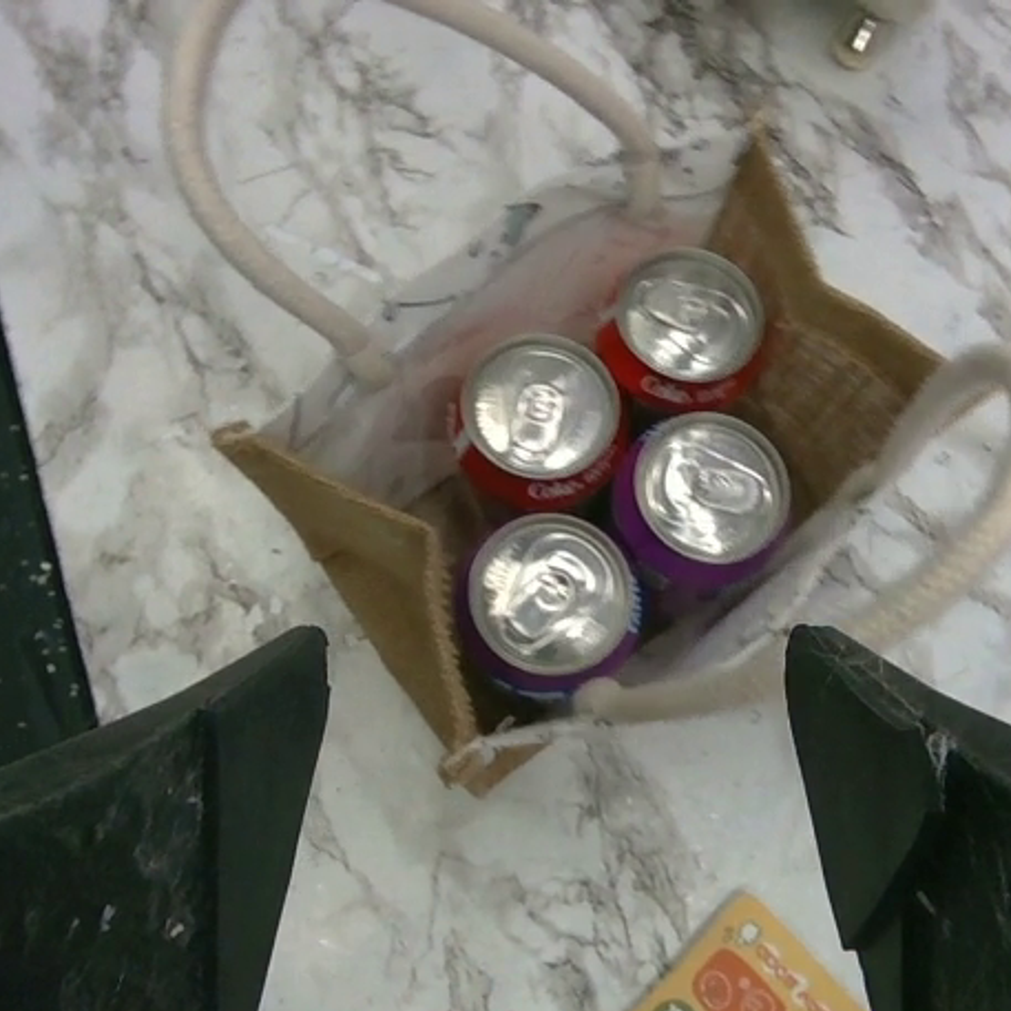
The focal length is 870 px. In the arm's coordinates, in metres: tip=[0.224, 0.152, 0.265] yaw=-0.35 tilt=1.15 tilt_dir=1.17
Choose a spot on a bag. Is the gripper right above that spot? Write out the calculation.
Bag: pixel (383, 565)
Spot straight below the gripper: (517, 712)
Error right in the picture ≈ -0.047 m
Error up in the picture ≈ 0.048 m
Picture right, in the arm's axes = (cos(yaw), sin(yaw)) = (cos(-0.35), sin(-0.35)) = (0.939, -0.343)
Picture up, in the arm's axes = (-sin(yaw), cos(yaw)) = (0.343, 0.939)
Move = error right × picture right + error up × picture up = -0.047 × (0.939, -0.343) + 0.048 × (0.343, 0.939) = (-0.028, 0.061) m
Goal = tip + move = (0.224, 0.152) + (-0.028, 0.061) = (0.196, 0.213) m
Distance to move = √((-0.028)² + 0.061²) = 0.067 m
Lined up (within 0.02 m)? 0.067 ≥ 0.02, so no
